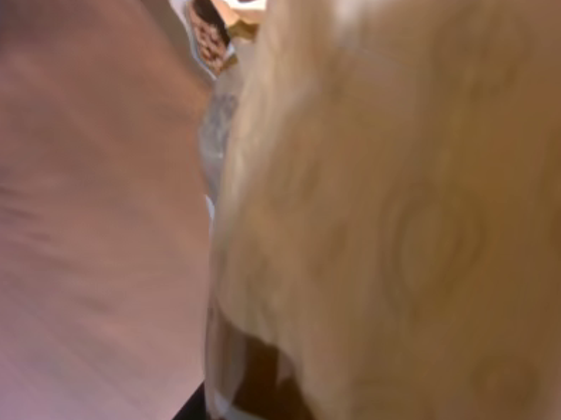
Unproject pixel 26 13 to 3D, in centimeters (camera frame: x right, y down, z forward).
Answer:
(-31.1, -24.2, 58.9)

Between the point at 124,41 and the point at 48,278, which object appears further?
the point at 124,41

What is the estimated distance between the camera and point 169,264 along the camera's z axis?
0.47 metres

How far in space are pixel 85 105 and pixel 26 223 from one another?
0.534ft

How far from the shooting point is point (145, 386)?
0.40 m

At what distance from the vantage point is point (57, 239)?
1.467 ft

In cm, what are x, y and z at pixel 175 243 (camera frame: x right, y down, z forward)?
(-10.6, 3.4, 48.2)

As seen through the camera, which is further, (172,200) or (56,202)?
(172,200)

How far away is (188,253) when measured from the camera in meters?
0.48

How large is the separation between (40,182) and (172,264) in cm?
15.3

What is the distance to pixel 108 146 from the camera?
52.1cm

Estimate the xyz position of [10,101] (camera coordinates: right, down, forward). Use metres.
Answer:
(-0.287, -0.116, 0.514)

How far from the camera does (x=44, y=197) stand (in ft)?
1.53

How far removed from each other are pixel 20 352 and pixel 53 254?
0.09m

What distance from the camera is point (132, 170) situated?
0.51 m

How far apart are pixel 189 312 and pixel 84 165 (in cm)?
19.4

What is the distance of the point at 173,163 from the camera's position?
0.54 meters

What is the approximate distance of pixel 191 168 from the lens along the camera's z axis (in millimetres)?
540

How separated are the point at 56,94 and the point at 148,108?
3.88 inches

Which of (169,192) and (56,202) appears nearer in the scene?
(56,202)

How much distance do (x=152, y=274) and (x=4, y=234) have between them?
133mm

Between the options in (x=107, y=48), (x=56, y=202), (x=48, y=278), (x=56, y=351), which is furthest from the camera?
(x=107, y=48)

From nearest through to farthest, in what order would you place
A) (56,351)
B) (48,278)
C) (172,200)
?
(56,351) → (48,278) → (172,200)
